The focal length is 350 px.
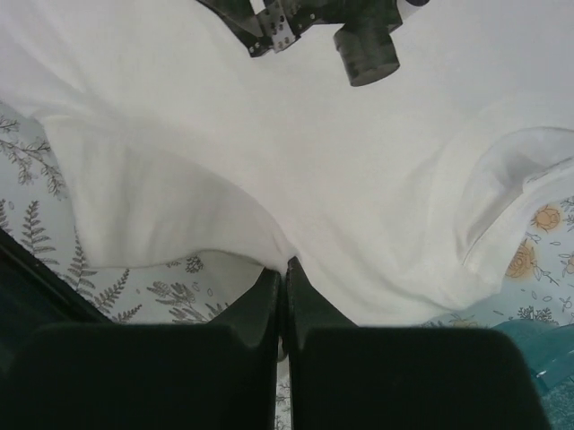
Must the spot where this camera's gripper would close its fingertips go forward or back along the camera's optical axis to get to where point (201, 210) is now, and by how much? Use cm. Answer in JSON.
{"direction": "forward", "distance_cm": 3.4}

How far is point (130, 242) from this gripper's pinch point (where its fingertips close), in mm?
94

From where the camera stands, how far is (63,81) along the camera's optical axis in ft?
0.70

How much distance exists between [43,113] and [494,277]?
12.67 inches

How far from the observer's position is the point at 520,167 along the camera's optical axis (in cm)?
25.7

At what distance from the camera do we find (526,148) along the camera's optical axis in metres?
0.26

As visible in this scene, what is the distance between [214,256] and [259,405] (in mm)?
184

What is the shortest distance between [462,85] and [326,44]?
0.10 m

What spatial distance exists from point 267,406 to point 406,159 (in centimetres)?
21.6

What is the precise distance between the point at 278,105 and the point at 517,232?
0.639 feet

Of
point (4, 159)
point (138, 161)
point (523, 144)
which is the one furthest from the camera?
point (523, 144)

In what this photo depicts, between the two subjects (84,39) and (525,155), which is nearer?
(84,39)

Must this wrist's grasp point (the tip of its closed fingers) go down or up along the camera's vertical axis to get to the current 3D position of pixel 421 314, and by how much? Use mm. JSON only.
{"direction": "down", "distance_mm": 54}

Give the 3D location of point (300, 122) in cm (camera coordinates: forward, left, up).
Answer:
(23.5, -0.8, 6.5)

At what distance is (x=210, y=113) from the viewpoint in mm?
229

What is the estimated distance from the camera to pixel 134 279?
0.788 feet

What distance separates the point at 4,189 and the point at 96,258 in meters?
0.09

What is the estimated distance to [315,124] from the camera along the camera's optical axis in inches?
9.30

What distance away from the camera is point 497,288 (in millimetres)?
262

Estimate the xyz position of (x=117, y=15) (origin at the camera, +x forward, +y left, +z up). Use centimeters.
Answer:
(21.4, 10.4, 12.5)

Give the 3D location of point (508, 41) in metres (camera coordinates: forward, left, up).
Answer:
(0.242, -0.153, 0.123)

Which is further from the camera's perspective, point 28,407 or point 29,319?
point 29,319

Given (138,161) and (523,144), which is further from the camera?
(523,144)

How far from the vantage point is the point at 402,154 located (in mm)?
245

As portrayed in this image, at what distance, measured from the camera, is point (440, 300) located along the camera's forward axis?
264 mm

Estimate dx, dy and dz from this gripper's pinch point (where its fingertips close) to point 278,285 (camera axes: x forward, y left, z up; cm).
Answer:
(-3.9, 0.1, -0.2)

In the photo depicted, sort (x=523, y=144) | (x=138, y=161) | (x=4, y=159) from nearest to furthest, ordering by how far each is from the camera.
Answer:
1. (x=138, y=161)
2. (x=4, y=159)
3. (x=523, y=144)
